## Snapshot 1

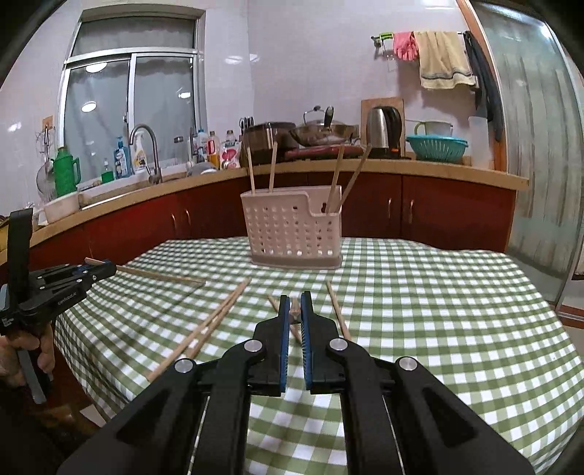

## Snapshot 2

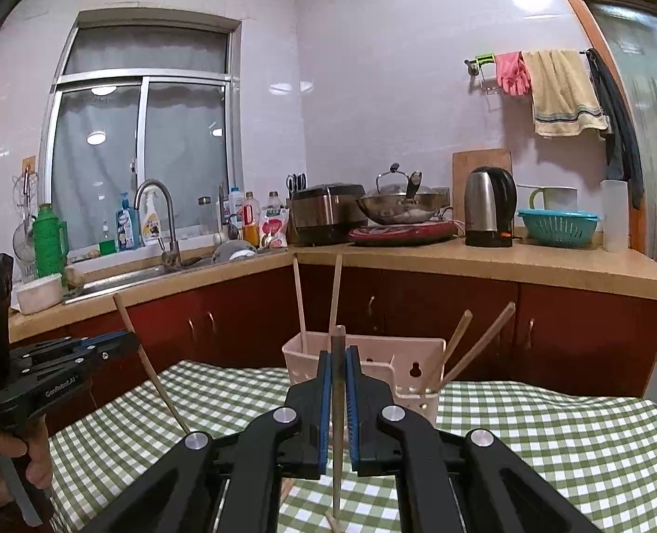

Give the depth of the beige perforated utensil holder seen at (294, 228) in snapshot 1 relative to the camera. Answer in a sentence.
The beige perforated utensil holder seen at (294, 228) in snapshot 1 is at a depth of 39.2 centimetres.
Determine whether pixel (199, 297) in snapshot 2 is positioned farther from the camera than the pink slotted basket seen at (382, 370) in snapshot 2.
Yes
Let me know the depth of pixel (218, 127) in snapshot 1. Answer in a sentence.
The camera's distance to pixel (218, 127) in snapshot 1 comes out to 139.4 centimetres.
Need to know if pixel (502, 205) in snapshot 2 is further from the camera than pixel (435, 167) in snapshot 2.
No
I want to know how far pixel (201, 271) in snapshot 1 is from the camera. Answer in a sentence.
From where the picture was taken, pixel (201, 271) in snapshot 1 is about 44.5 centimetres away.
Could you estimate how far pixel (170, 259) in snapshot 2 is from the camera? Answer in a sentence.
Along the camera's viewing axis, pixel (170, 259) in snapshot 2 is 105.5 centimetres out.
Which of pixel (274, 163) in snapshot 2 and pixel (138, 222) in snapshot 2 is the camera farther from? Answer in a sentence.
Out of pixel (274, 163) in snapshot 2 and pixel (138, 222) in snapshot 2, the one further from the camera is pixel (274, 163) in snapshot 2.
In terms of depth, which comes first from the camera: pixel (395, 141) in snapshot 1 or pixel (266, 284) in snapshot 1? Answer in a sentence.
Out of pixel (395, 141) in snapshot 1 and pixel (266, 284) in snapshot 1, closest to the camera is pixel (266, 284) in snapshot 1.
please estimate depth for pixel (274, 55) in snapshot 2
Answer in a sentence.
Pixel (274, 55) in snapshot 2 has a depth from the camera of 145.9 centimetres.
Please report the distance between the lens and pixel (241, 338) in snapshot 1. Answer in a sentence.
Pixel (241, 338) in snapshot 1 has a depth from the camera of 26.0 centimetres.
